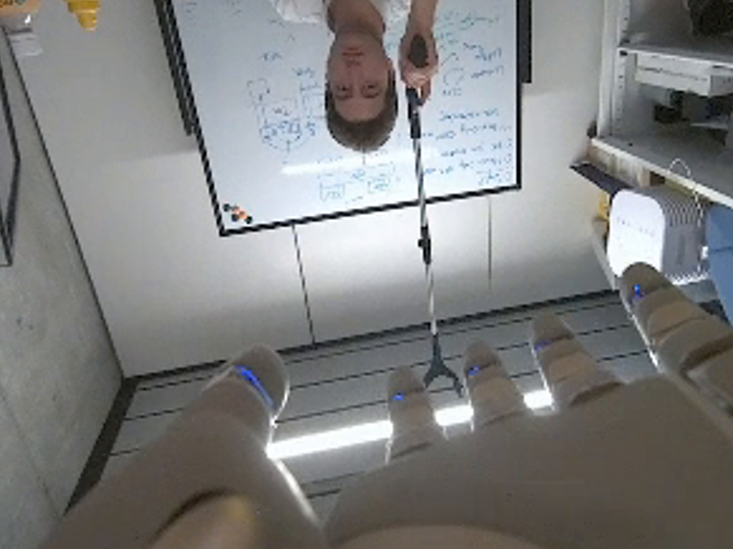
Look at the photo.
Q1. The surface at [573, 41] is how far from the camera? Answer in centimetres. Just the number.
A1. 218.3

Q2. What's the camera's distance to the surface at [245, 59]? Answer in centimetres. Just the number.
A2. 190.2

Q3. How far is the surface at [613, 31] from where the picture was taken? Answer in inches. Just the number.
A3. 80.2

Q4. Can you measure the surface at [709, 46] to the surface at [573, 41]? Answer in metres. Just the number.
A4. 0.507

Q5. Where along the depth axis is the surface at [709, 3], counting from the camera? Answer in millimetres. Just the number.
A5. 1778

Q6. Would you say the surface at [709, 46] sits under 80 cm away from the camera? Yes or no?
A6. no

